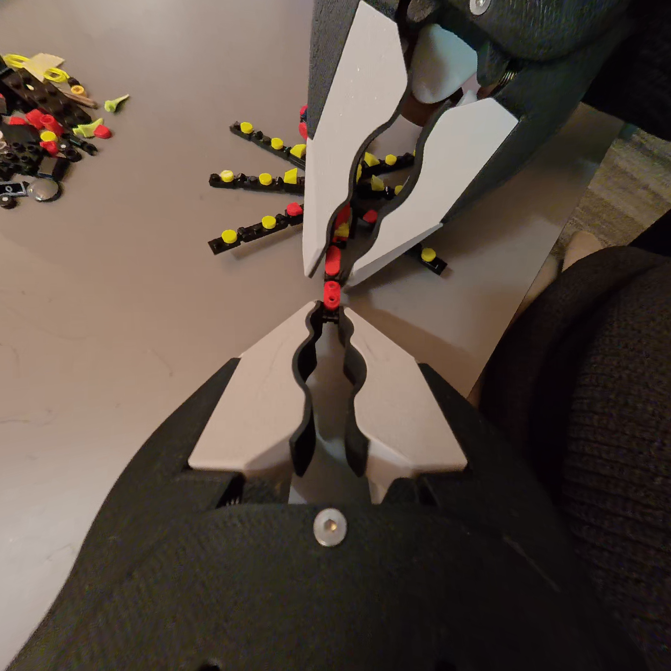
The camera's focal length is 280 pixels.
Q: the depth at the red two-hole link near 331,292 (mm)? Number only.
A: 138
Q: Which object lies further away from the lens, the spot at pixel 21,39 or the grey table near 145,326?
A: spot at pixel 21,39
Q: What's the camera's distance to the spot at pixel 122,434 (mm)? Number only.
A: 138
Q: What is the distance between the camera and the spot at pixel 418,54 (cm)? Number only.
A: 11.3
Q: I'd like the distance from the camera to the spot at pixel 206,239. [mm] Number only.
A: 174
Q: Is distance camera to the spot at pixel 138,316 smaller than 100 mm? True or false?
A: False.
